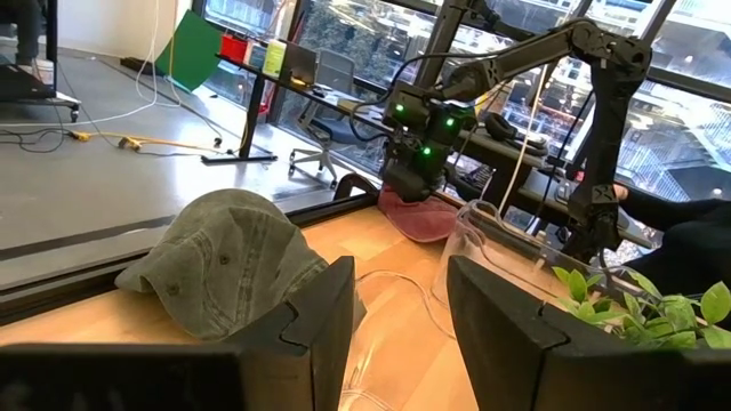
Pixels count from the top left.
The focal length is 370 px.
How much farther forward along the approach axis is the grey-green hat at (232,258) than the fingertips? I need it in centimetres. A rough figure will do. 20 cm forward.
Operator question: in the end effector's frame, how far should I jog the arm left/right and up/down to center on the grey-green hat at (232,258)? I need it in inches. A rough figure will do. It's 5 in to the left and 4 in down in the gripper's frame.
